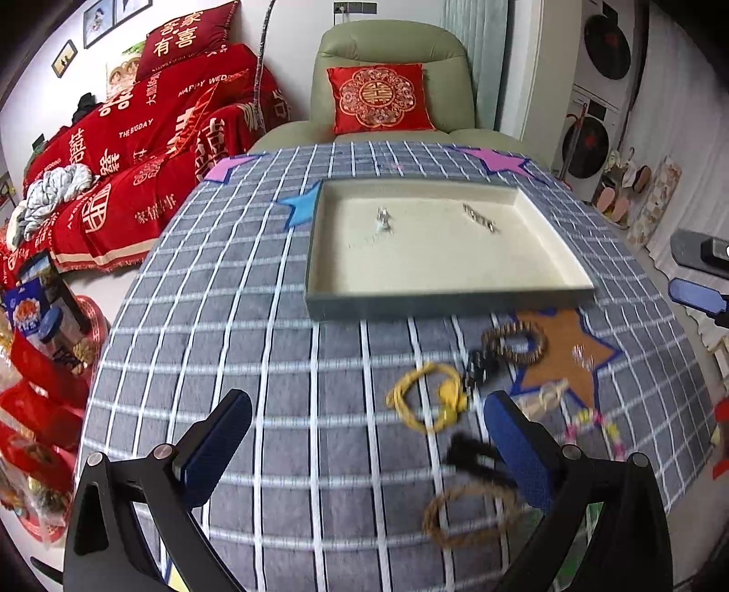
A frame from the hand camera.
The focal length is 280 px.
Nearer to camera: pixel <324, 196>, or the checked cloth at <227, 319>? The checked cloth at <227, 319>.
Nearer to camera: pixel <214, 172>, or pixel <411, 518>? Pixel <411, 518>.
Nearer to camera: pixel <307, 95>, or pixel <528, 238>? Pixel <528, 238>.
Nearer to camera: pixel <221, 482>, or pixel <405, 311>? Pixel <221, 482>.
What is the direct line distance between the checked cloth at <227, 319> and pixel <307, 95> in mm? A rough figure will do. 1720 mm.
